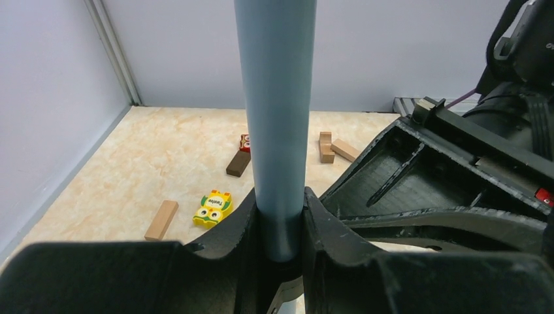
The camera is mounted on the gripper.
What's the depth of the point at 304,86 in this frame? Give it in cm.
Approximately 7.2 cm.
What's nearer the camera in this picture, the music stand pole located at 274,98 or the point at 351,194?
The music stand pole located at 274,98.
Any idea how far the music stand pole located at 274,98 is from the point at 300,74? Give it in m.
Approximately 0.009 m.
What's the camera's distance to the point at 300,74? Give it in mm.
Approximately 69 mm.
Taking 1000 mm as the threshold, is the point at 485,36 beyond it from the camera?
Nope.
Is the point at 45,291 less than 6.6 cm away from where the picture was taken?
Yep.
